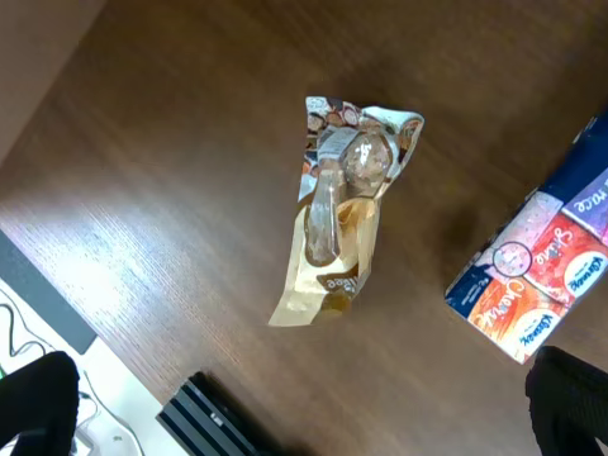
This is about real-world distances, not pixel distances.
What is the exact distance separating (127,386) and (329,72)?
1.485 m

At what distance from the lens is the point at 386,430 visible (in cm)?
38.5

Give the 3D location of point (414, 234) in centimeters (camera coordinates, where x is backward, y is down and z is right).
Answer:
(-37.8, 0.6, 10.3)

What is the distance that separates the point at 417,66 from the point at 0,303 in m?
1.880

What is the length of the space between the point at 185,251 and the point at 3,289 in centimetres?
162.5

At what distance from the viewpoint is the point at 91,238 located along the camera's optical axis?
47.9cm

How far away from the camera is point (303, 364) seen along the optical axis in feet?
1.340

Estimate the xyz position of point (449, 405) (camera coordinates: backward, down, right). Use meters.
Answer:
(-0.370, 0.163, 0.133)

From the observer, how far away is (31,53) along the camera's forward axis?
1.486 ft

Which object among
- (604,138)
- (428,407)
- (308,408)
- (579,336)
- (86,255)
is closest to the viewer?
(604,138)

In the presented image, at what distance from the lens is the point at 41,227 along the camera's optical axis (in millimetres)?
499

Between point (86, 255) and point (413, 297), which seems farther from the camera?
point (86, 255)

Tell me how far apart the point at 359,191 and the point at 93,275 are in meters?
0.328

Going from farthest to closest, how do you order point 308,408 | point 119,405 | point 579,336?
point 119,405 → point 308,408 → point 579,336

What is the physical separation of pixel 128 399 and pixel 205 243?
134.1 centimetres

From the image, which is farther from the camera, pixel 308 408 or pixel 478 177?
pixel 308 408

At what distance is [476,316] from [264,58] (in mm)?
316

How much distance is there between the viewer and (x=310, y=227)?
0.381 m

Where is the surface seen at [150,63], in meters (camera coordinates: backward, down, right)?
(-0.457, -0.180, -0.168)

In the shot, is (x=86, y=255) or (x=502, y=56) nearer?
(x=502, y=56)

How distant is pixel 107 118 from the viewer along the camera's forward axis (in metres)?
0.473

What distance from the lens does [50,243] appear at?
496 mm

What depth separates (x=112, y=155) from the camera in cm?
47.1
